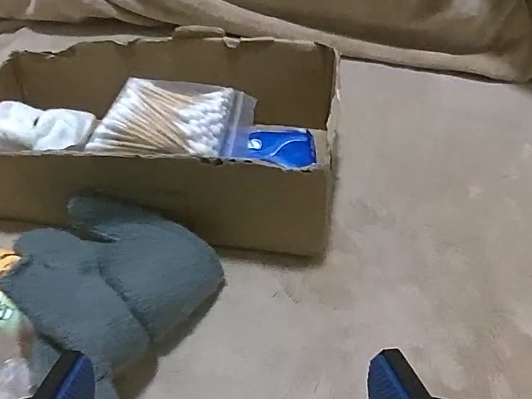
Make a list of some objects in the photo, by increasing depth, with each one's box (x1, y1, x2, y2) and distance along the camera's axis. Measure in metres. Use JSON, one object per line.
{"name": "clear plastic bag", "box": [86, 78, 256, 157], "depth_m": 0.257}
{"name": "blue case", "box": [234, 127, 317, 168], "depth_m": 0.264}

